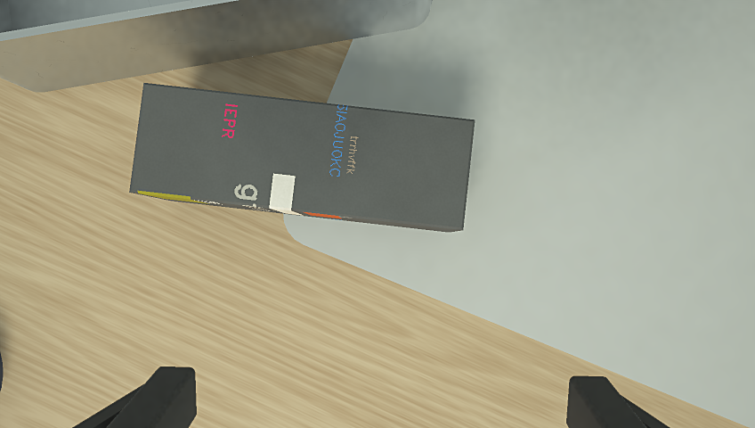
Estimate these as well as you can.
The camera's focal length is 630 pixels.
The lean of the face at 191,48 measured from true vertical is 0 deg.
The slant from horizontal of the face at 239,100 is 1 deg.
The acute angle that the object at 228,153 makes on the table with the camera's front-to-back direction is 82 deg.
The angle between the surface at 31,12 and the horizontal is 0 deg.
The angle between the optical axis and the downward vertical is 3 deg.
